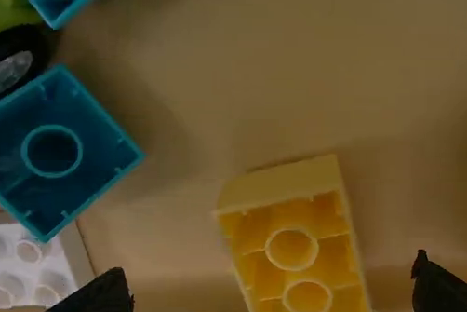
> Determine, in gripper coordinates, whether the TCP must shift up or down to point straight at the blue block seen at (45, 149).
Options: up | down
up
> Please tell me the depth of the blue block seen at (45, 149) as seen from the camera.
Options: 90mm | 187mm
90mm
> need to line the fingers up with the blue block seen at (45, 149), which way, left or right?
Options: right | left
left
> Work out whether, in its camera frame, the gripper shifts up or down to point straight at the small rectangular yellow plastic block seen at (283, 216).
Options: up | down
up
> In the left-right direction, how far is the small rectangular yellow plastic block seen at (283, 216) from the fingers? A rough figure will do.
right 3mm
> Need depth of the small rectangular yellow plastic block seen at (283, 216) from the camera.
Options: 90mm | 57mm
90mm
